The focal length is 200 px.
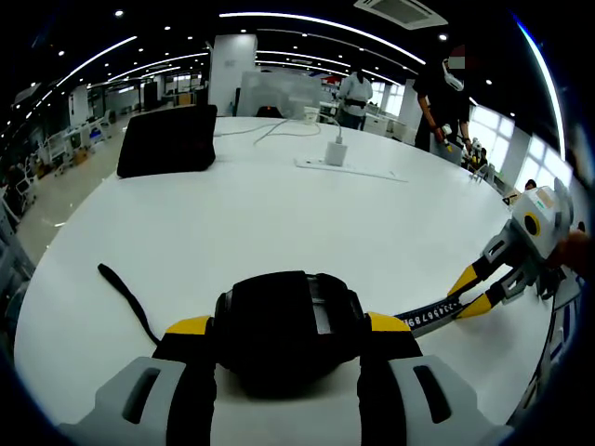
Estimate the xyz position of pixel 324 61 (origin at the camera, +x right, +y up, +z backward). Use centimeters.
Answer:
(101.2, 520.8, -452.2)

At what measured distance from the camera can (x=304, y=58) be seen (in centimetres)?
449.8

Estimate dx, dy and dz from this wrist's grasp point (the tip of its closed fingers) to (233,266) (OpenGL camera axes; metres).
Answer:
(-0.065, 0.018, -0.080)

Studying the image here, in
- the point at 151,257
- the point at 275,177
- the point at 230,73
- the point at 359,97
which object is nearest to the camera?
the point at 151,257

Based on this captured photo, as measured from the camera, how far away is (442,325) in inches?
6.04

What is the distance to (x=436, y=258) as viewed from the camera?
0.240 metres

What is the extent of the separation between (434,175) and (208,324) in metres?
0.833

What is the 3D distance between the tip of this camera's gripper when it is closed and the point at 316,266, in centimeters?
9.8

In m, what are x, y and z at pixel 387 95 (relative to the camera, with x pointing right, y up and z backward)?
(3.090, 4.314, -4.835)

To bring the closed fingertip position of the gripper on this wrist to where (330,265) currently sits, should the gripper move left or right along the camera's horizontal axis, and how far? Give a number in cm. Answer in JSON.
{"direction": "right", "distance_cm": 3.8}

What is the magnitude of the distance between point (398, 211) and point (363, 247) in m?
0.146

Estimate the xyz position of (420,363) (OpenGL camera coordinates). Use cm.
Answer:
(5.0, -5.3, -5.0)

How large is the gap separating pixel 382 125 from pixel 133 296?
4.062m

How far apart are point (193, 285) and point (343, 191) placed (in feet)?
0.944

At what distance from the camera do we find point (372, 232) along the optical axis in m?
0.266

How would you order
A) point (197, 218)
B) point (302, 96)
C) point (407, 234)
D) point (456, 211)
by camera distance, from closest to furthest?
1. point (197, 218)
2. point (407, 234)
3. point (456, 211)
4. point (302, 96)

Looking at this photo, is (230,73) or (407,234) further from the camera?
(230,73)

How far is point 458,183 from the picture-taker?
2.111 feet

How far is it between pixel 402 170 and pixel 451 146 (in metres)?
1.092

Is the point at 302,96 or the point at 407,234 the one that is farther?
the point at 302,96

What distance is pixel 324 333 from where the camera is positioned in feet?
0.239

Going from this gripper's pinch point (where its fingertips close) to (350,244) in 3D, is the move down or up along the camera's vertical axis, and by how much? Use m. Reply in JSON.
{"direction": "up", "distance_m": 0.036}

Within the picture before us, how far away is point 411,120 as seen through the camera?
4.553 m

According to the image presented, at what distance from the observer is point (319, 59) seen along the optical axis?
14.788 feet

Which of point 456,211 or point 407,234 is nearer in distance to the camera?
point 407,234

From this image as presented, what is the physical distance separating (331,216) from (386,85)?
7.105 m

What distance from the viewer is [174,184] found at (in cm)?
30.6
